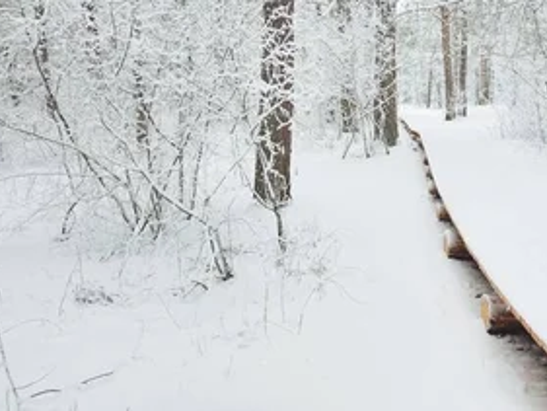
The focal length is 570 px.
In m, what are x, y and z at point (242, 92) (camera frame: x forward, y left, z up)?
(5.49, 0.27, 1.06)

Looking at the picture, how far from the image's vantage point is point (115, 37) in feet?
17.4

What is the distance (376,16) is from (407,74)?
105 feet

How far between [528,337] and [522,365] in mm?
437

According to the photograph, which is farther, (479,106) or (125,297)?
(479,106)

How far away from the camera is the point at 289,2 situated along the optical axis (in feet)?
23.0

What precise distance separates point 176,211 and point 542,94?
762 cm

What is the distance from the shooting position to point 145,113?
5456 mm

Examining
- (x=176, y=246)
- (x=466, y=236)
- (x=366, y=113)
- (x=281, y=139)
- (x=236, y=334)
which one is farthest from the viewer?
(x=366, y=113)

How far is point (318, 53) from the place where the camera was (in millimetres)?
10686

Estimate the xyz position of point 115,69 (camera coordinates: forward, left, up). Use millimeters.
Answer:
(5446, 1381, 1220)

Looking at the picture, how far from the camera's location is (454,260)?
5.83 metres

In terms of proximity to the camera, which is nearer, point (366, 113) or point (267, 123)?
point (267, 123)

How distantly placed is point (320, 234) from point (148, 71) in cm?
246

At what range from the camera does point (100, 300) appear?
5.27m

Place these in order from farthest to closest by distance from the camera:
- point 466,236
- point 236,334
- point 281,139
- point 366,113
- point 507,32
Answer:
point 366,113 > point 507,32 > point 281,139 > point 466,236 > point 236,334

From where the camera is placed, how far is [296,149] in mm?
14023

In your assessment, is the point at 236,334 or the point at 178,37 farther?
the point at 178,37

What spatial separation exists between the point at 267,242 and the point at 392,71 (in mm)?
7214

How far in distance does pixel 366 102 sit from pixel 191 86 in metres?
7.17

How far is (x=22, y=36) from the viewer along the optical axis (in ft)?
17.9

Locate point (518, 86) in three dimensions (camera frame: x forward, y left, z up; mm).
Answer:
(12571, -5644, 2755)

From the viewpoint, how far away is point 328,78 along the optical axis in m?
11.3
